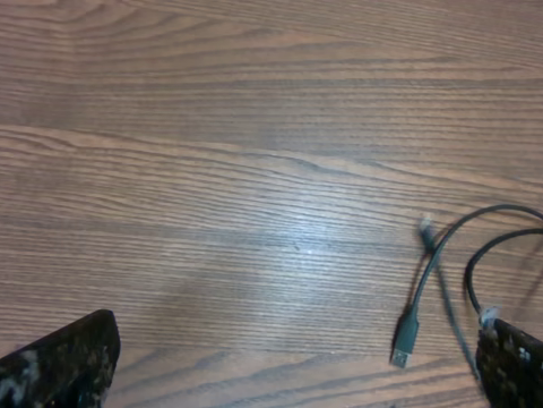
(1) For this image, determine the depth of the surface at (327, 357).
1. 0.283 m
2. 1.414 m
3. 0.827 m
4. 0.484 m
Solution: 1
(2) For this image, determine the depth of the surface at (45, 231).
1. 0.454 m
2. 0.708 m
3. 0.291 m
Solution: 3
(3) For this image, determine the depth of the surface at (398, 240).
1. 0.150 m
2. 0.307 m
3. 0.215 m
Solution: 2
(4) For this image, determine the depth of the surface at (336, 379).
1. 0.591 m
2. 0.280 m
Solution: 2
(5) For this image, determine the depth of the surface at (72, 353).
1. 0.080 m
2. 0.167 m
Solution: 1
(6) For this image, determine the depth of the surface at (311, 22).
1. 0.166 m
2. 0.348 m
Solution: 2
